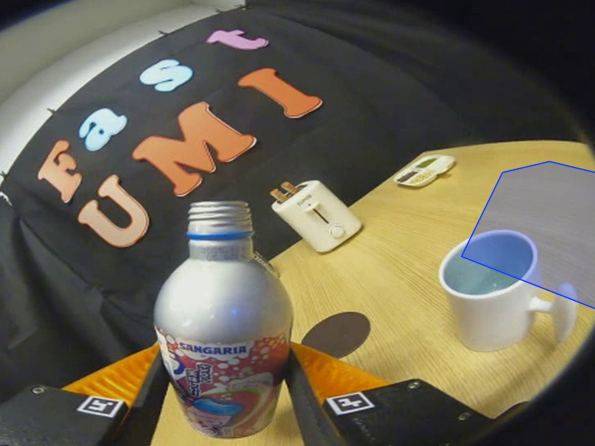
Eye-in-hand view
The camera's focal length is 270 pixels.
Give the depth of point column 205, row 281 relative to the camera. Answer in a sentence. It's 9.4 cm away.
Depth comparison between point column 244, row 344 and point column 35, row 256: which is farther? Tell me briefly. Looks like point column 35, row 256.
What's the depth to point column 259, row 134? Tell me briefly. Roughly 66.4 cm.
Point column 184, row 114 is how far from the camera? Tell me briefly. About 63.7 cm from the camera.
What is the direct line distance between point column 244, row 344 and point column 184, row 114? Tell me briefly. Approximately 73.2 cm.
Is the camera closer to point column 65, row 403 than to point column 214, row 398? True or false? true
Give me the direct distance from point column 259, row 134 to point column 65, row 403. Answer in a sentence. I'd say 70.6 cm.
